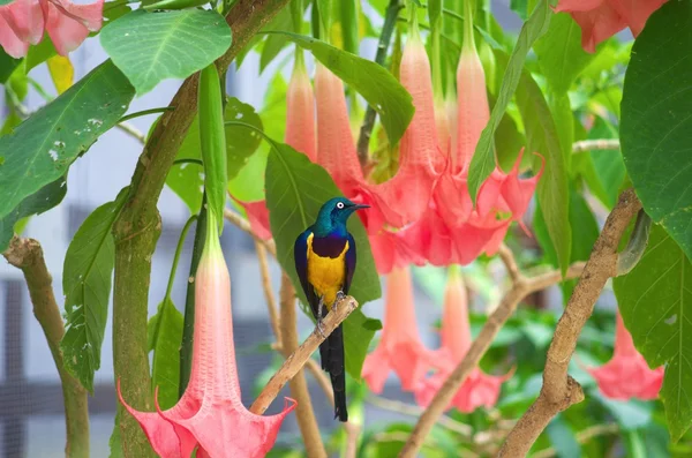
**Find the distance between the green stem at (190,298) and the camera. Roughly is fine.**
It's about 5 feet away.

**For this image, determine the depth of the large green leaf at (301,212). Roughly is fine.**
The large green leaf at (301,212) sits about 5 feet away.

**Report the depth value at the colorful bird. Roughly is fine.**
5 feet.

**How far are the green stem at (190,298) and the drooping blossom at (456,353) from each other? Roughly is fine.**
Around 4 feet.

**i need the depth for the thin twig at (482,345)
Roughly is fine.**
Roughly 7 feet.

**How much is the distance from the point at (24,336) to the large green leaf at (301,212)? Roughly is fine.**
4 feet or so.

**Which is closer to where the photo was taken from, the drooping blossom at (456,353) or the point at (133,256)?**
Pretty sure it's the point at (133,256).

